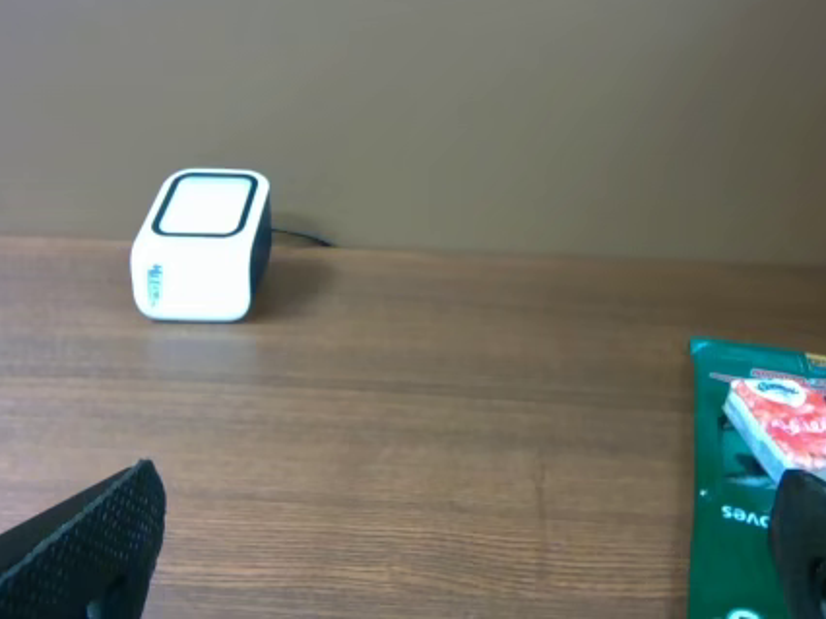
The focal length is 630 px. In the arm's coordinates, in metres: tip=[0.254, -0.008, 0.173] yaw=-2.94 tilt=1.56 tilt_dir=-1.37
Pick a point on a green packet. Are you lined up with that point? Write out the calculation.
Green packet: at (733, 583)
Going straight down, the gripper lands: below the picture
Offset right in the picture ≈ 0.134 m
Offset up in the picture ≈ 0.129 m
Picture right, in the arm's axes = (cos(yaw), sin(yaw)) = (cos(-2.94), sin(-2.94)) = (-0.980, -0.200)
Picture up, in the arm's axes = (-sin(yaw), cos(yaw)) = (0.200, -0.980)
Move = offset right · picture right + offset up · picture up = 0.134 · (-0.980, -0.200) + 0.129 · (0.200, -0.980) = (-0.106, -0.153) m
New position = tip + move = (0.254, -0.008) + (-0.106, -0.153) = (0.148, -0.161) m
Length of the move = √((-0.106)² + (-0.153)²) = 0.186 m
Lined up (within 0.02 m)? 0.186 ≥ 0.02, so no
